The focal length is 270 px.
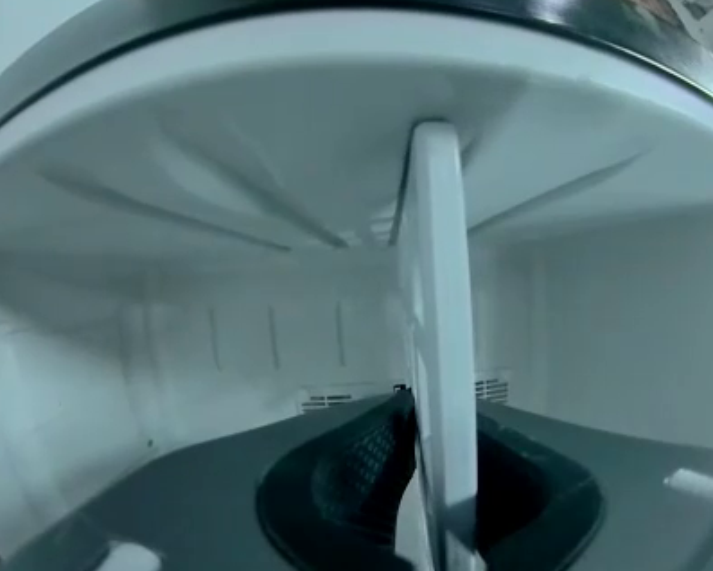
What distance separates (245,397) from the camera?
0.808 feet

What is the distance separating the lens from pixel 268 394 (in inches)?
9.57

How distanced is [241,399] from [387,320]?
15.7cm

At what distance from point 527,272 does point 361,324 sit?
15.3 centimetres

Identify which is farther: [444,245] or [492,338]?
[492,338]

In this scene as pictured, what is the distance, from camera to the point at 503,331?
0.21m

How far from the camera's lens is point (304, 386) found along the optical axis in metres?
0.24

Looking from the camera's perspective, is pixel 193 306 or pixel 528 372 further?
pixel 193 306

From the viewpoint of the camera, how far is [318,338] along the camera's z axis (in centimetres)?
23.5

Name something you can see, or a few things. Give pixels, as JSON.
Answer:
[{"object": "shelf", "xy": [439, 338]}]

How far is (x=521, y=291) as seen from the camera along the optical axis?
0.21m

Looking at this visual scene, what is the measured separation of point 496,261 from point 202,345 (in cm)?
28.1

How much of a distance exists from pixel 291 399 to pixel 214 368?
80 millimetres

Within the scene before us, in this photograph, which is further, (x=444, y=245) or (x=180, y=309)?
(x=180, y=309)

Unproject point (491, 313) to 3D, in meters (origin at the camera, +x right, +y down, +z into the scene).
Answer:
(0.117, 0.026, 0.216)

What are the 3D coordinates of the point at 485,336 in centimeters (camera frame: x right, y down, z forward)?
(11.2, 4.7, 21.7)

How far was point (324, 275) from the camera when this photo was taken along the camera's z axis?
0.22 meters

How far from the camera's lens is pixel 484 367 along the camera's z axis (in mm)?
219
